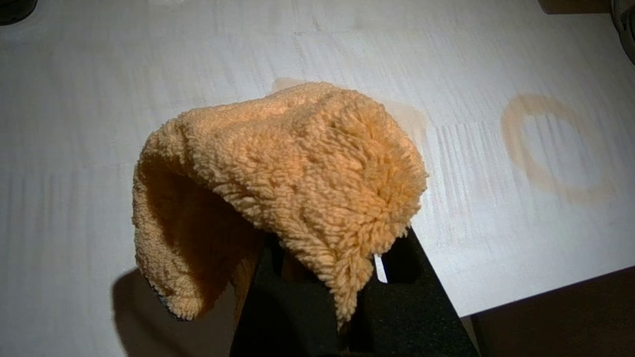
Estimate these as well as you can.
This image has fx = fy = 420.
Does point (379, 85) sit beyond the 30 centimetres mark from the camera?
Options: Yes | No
Yes
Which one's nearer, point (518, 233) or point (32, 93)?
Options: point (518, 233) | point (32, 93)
point (32, 93)
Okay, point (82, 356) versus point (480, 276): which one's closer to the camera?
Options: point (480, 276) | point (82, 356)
point (82, 356)
